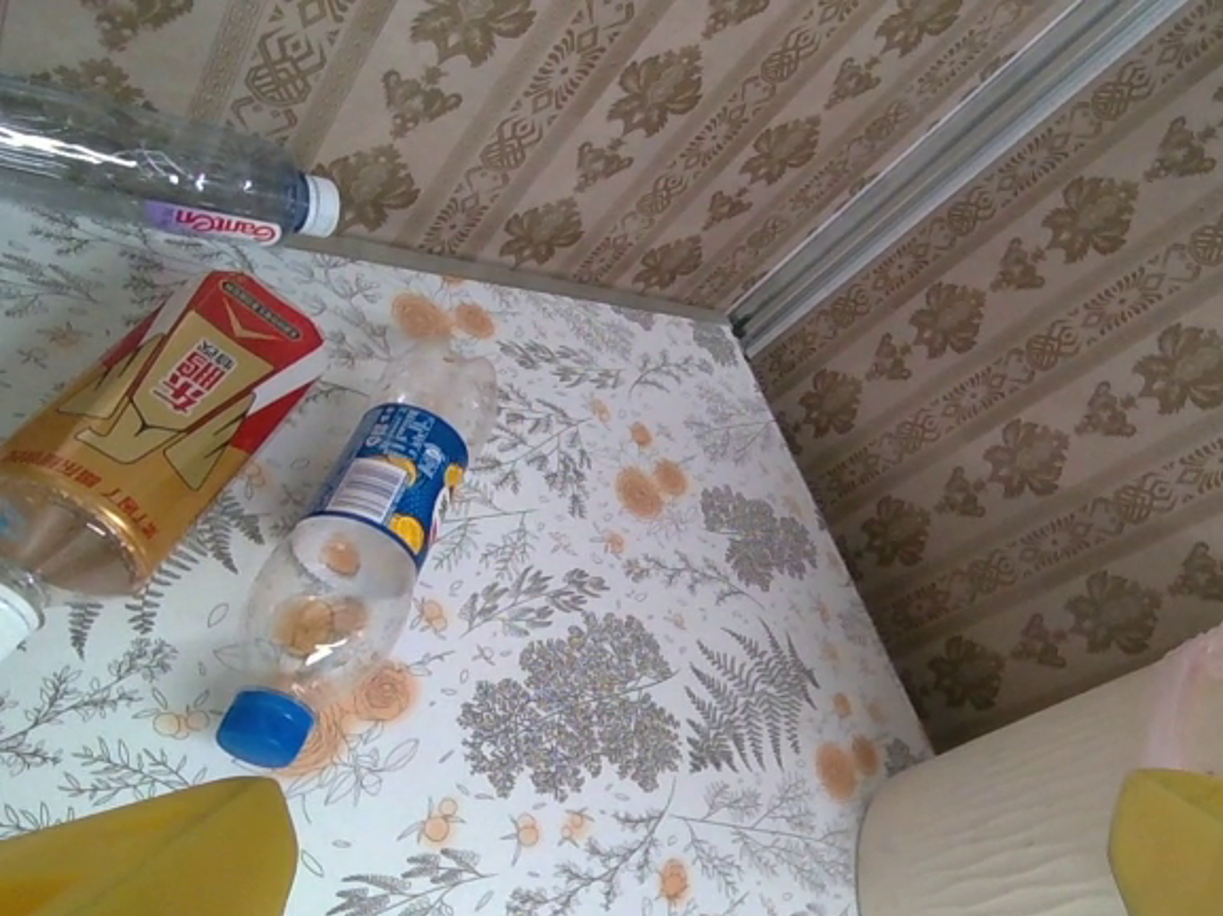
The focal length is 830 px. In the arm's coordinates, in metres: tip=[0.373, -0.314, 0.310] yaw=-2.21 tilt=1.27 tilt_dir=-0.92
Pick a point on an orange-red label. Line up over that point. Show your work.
Orange-red label: pixel (153, 420)
Going straight down, the gripper lands: below the image
Error right in the image ≈ -0.075 m
Error up in the image ≈ 0.190 m
Image right, in the arm's axes = (cos(yaw), sin(yaw)) = (cos(-2.21), sin(-2.21)) = (-0.597, -0.803)
Image up, in the arm's axes = (-sin(yaw), cos(yaw)) = (0.803, -0.597)
Move = error right × image right + error up × image up = -0.075 × (-0.597, -0.803) + 0.190 × (0.803, -0.597) = (0.197, -0.053) m
Goal = tip + move = (0.373, -0.314) + (0.197, -0.053) = (0.570, -0.367) m
Length of the move = √(0.197² + (-0.053)²) = 0.204 m
Lined up already (within 0.02 m)? 0.204 ≥ 0.02, so no
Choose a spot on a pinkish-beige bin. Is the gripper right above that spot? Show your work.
Pinkish-beige bin: pixel (1018, 870)
Going straight down, the gripper lands: below the image
Error right in the image ≈ 0.383 m
Error up in the image ≈ 0.107 m
Image right, in the arm's axes = (cos(yaw), sin(yaw)) = (cos(-2.21), sin(-2.21)) = (-0.597, -0.803)
Image up, in the arm's axes = (-sin(yaw), cos(yaw)) = (0.803, -0.597)
Move = error right × image right + error up × image up = 0.383 × (-0.597, -0.803) + 0.107 × (0.803, -0.597) = (-0.143, -0.371) m
Goal = tip + move = (0.373, -0.314) + (-0.143, -0.371) = (0.230, -0.685) m
Length of the move = √((-0.143)² + (-0.371)²) = 0.398 m
Lined up (within 0.02 m)? 0.398 ≥ 0.02, so no
